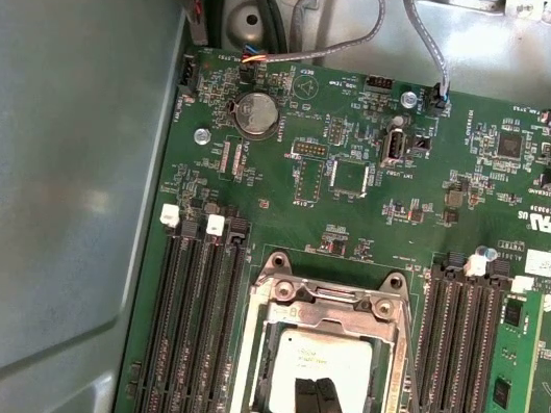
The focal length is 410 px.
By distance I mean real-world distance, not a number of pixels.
Distance between the spot at 517,246 and the spot at 248,117 please
Answer:
Roughly 5.5 inches.
Distance between the spot at 508,125 and the spot at 489,23 please
Answer:
Roughly 2.4 inches.
Distance between the spot at 76,234 and the spot at 387,124 please
Answer:
Roughly 5.6 inches.
How far from the camera would you say the spot at 248,117 is?
Answer:
Roughly 7.6 inches.
which is nearer, the spot at 508,125 or the spot at 76,234
Answer:
The spot at 76,234.
Looking at this photo, what's the depth of the spot at 517,246?
Answer:
Roughly 7.4 inches.
From the camera, how far is the spot at 387,124?
Answer:
Roughly 7.7 inches.
